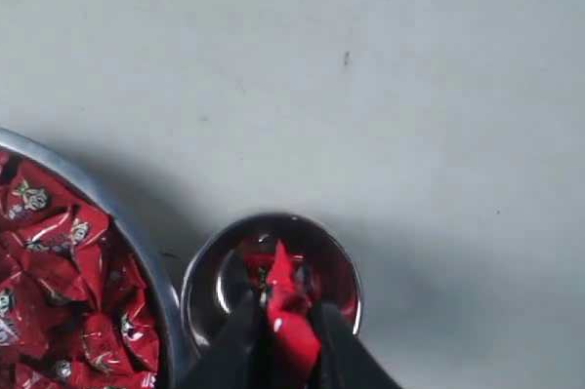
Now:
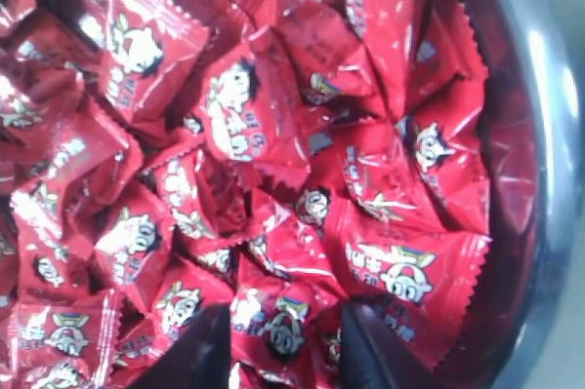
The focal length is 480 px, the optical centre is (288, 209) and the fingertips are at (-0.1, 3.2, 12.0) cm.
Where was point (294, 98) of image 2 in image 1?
[39, 306]
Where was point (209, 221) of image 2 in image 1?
out of view
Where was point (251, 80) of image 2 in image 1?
[10, 299]
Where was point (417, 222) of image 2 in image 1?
[121, 370]
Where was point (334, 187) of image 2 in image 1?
[74, 355]
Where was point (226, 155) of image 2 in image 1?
out of view
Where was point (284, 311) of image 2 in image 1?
out of view
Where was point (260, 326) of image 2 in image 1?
out of view
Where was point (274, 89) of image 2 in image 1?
[25, 303]
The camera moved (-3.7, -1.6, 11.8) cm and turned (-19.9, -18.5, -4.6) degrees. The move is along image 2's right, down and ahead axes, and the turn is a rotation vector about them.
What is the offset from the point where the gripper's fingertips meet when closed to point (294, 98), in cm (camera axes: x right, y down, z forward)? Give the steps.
Same point in image 1: (39, 306)
Lens distortion: small
Corrected for the turn = (39, 306) rotated by (19.9, 18.5, 4.6) degrees = (214, 123)
Shift in x = 214 - 294 = -80 px
Pixels from centre = 214 - 288 = -74 px
Depth = (focal length * move right - pixels from centre * move ahead) / shift = (480 * (-3.7) - (-74) * 11.8) / (-80) = (-1776 - (-873.2)) / (-80) = -902.8 / (-80) = 11.3 cm
Right of the camera = (x - centre x) * depth / focal length = (294 - 288) * 11.3 / 480 = 0.1 cm
Down from the camera = (y - centre y) * depth / focal length = (98 - 209) * 11.3 / 480 = -2.6 cm
Offset = (right, down, depth) - fingertips = (0.1, -2.6, 11.3) - (-0.1, 3.2, 12.0) = (0.2, -5.8, -0.7) cm
Between the fingers? no
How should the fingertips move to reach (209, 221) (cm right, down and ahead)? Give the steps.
Same point in image 1: out of view, so can't triangulate
Estimated depth ~ 13.2 cm
Right of the camera = (x - centre x) * depth / focal length = (209 - 288) * 13.2 / 480 = -2.2 cm
Down from the camera = (y - centre y) * depth / focal length = (221 - 209) * 13.2 / 480 = 0.3 cm
Offset = (right, down, depth) - fingertips = (-2.2, 0.3, 13.2) - (-0.1, 3.2, 12.0) = (-2.1, -2.9, 1.2) cm
Between the fingers? no
